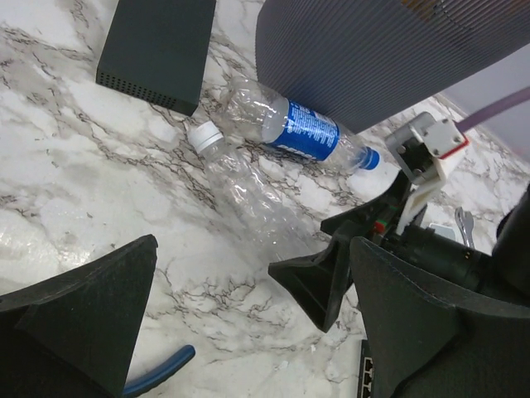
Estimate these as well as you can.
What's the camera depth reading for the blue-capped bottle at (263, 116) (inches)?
~14.2 inches.
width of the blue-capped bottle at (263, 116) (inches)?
~2.1 inches.
